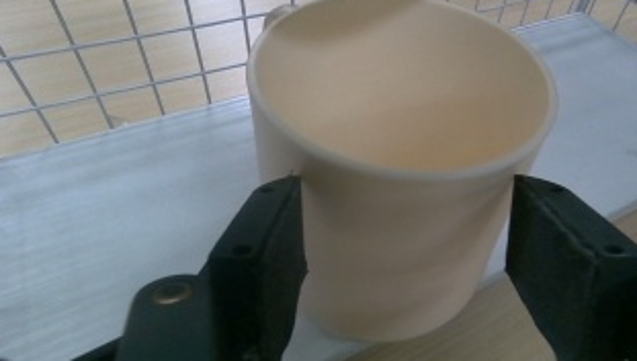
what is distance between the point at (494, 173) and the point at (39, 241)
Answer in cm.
approximately 18.2cm
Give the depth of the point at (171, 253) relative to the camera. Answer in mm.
approximately 186mm
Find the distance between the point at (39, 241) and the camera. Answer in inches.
approximately 7.5in
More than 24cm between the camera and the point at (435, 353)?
no
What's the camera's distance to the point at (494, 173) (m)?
approximately 0.093m
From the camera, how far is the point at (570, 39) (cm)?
approximately 30.1cm
